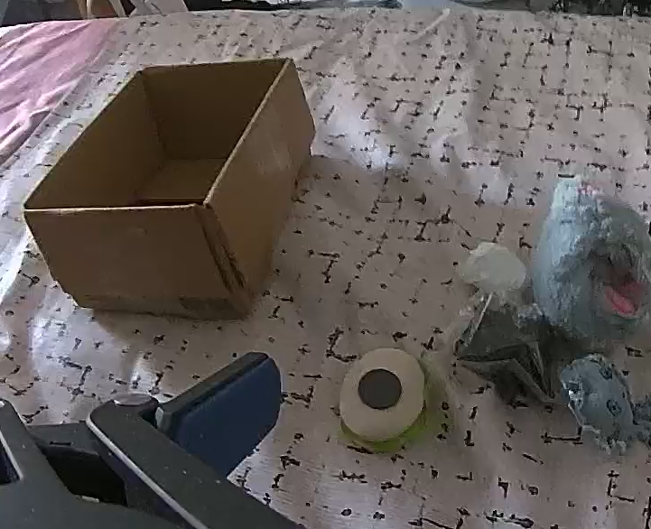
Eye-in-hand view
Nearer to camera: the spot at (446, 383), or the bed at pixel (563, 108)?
The spot at (446, 383), by the look of it.
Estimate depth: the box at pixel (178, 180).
About 0.606 m from the camera.
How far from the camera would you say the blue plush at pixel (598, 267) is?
Estimated at 0.372 m.
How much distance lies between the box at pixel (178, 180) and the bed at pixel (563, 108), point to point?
They're about 0.360 m apart.
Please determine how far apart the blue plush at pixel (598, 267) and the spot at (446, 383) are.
Around 0.114 m.
